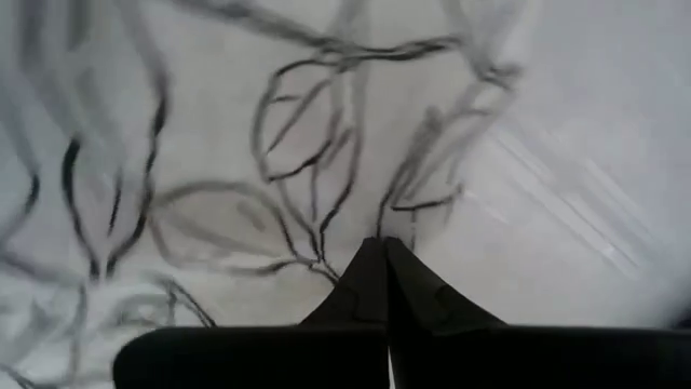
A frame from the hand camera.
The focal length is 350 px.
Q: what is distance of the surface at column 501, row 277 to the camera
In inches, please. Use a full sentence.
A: The distance from the camera to the surface at column 501, row 277 comes out to 5.4 inches.
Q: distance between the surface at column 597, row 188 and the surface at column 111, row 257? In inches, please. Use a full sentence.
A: distance from the surface at column 597, row 188 to the surface at column 111, row 257 is roughly 6.6 inches
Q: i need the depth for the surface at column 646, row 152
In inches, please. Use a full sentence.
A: The camera sees the surface at column 646, row 152 at a depth of 5.0 inches.
